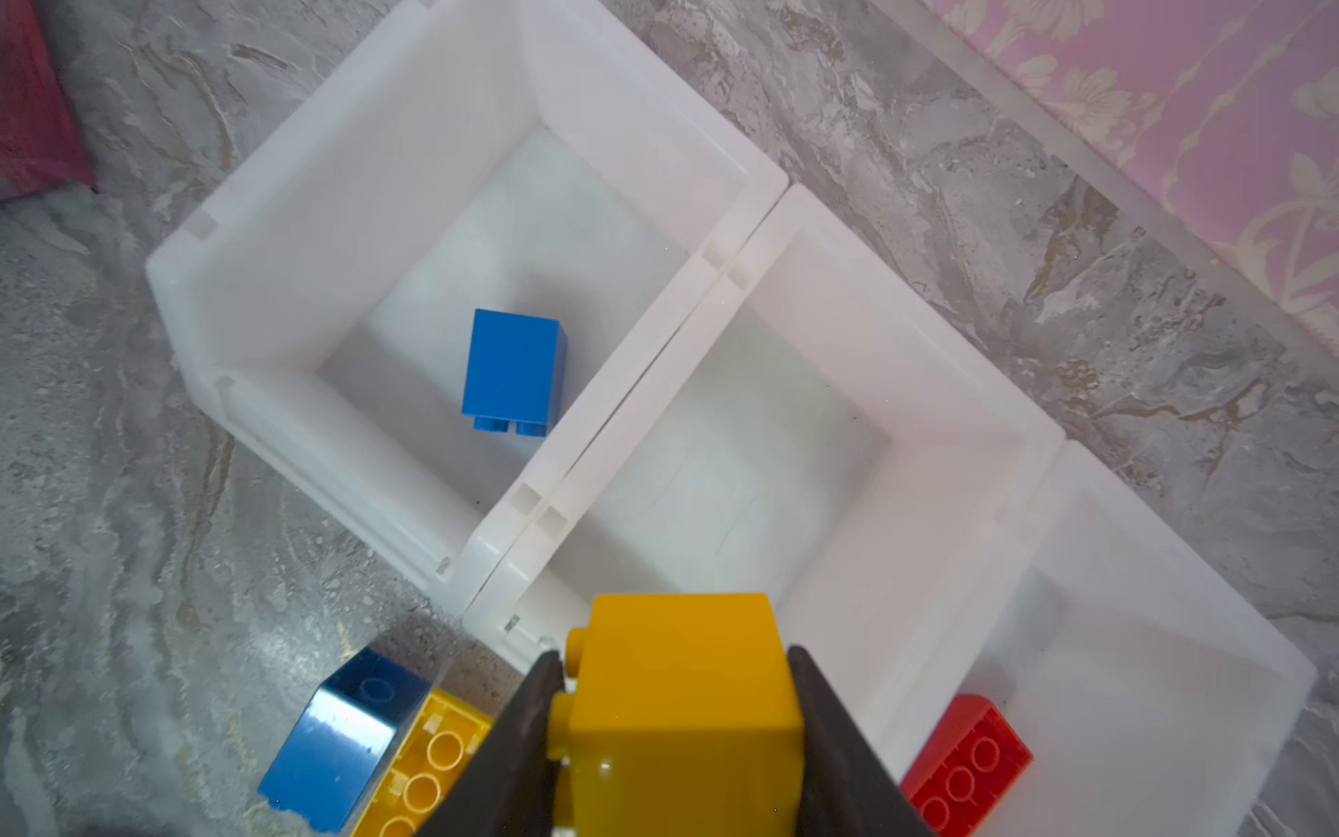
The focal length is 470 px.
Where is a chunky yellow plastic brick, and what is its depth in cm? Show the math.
Pixel: (680, 718)
Endpoints: (550, 715), (801, 715)
Size in the image = 801 - 550 = 251 px
Actual size: about 4.2 cm
Distance from the camera = focal length * actual size / size in the image = 470 * 4.2 / 251 = 7.9 cm
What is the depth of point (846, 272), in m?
0.150
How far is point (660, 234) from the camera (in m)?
0.220
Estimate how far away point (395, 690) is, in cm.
18.6
